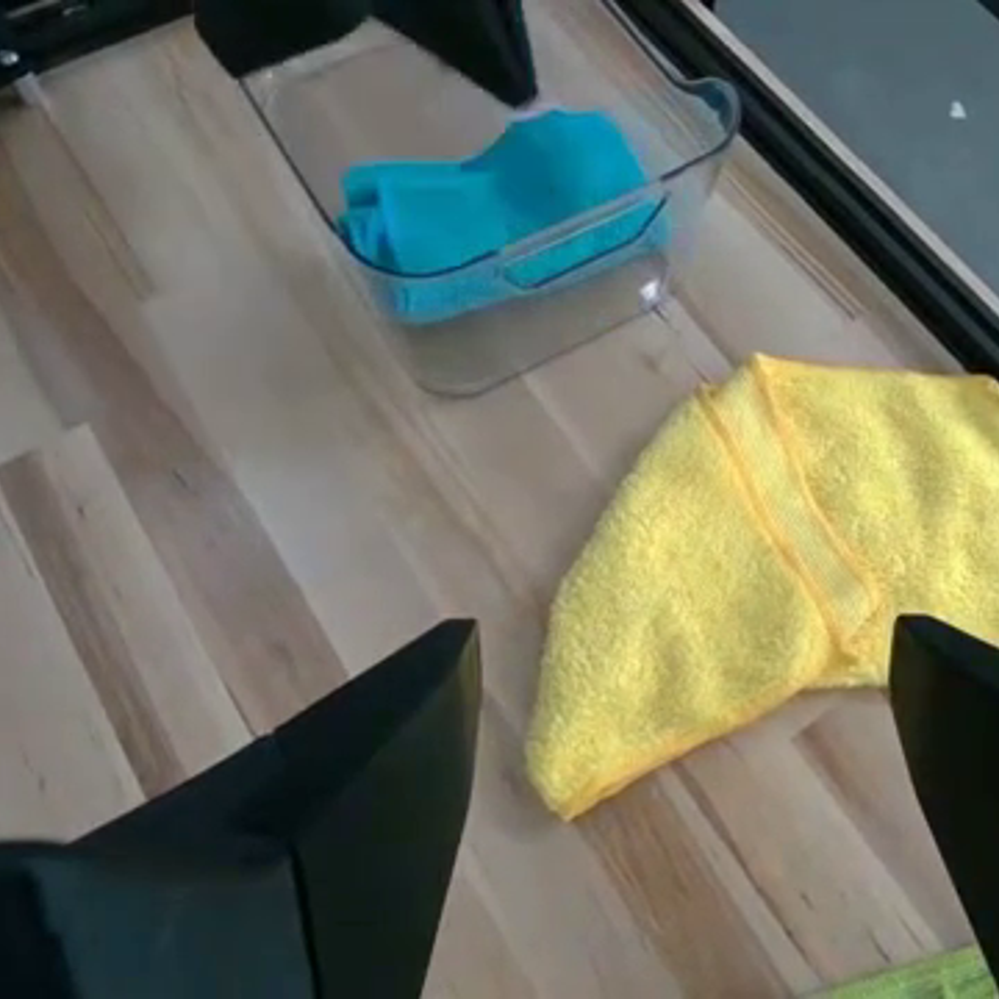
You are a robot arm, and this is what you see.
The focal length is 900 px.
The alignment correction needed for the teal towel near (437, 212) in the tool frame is 9.2 centimetres left and 3.7 centimetres up.
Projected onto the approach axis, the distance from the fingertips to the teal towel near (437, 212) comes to 33.2 centimetres.
